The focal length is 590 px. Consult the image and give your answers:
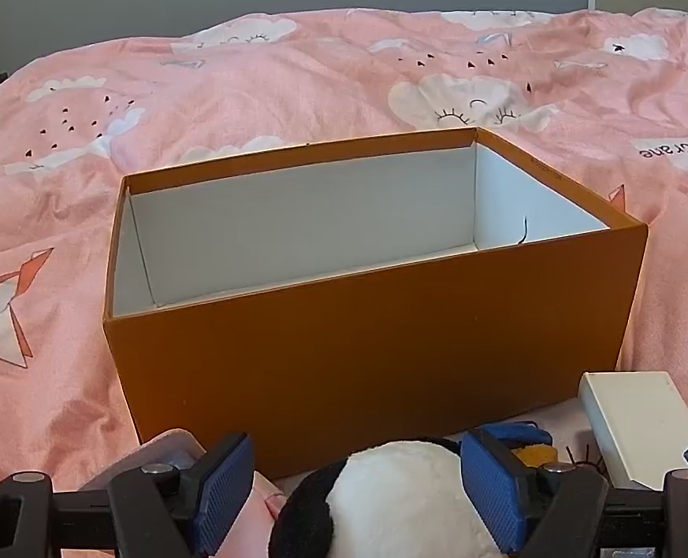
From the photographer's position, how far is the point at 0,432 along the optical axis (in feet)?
1.08

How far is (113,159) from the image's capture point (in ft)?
2.04

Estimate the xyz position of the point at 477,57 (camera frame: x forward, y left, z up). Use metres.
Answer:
(0.796, -0.192, 0.324)

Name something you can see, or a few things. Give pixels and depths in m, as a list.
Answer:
- white flat box (637, 421): 0.281 m
- open orange box (377, 352): 0.291 m
- white plush (402, 518): 0.197 m

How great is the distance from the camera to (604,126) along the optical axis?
2.222 feet

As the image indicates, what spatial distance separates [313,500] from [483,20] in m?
1.14

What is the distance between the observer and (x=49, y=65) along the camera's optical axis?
3.520ft

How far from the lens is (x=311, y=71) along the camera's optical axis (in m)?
0.66

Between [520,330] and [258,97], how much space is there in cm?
43.8

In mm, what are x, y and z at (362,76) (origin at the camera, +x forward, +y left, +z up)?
(697, -22, 250)

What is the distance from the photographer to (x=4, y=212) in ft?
1.68

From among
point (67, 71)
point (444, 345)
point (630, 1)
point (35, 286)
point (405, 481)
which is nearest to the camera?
point (405, 481)

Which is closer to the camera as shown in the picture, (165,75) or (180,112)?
(180,112)

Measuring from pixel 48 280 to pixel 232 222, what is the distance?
0.17m

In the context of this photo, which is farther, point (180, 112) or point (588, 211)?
point (180, 112)

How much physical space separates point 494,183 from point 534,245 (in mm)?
199

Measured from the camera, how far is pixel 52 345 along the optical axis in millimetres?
398

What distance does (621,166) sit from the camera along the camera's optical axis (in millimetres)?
527
